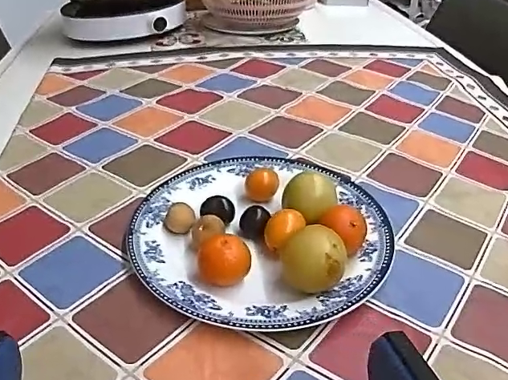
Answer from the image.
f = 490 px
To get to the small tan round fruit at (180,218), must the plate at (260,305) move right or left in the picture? left
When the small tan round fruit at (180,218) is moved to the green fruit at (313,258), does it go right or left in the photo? right
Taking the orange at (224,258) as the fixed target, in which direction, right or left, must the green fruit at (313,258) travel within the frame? left
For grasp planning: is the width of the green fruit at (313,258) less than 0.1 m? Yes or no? Yes.
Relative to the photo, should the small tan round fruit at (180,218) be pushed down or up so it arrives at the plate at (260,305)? down
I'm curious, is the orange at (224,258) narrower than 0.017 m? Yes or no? No.
